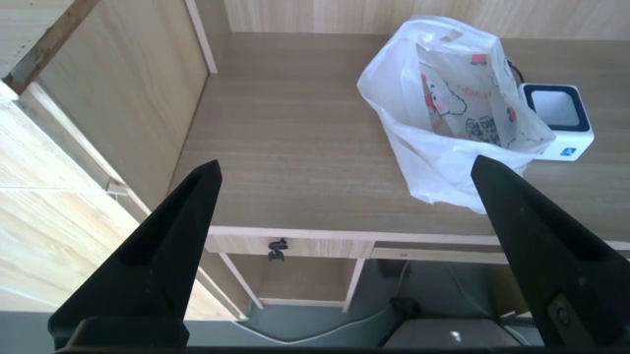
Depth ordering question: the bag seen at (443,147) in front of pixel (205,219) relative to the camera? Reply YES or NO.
NO.

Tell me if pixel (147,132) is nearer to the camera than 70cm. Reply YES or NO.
YES.

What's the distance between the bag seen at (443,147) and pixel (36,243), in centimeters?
58.4cm.

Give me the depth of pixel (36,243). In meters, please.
0.484m.

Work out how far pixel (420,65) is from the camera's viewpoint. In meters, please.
0.576m.

